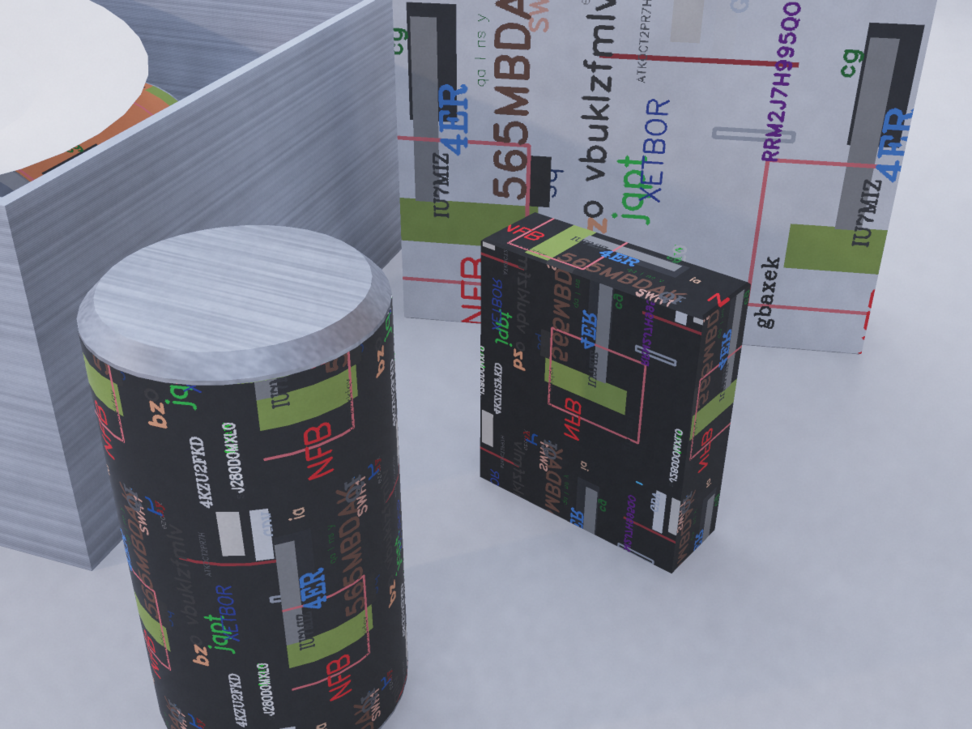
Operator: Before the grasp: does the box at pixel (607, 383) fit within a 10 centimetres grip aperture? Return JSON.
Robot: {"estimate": true}
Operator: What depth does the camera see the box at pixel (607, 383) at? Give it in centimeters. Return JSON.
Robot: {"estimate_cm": 32.2}
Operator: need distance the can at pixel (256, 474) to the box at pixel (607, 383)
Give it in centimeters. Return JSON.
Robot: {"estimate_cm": 12.9}
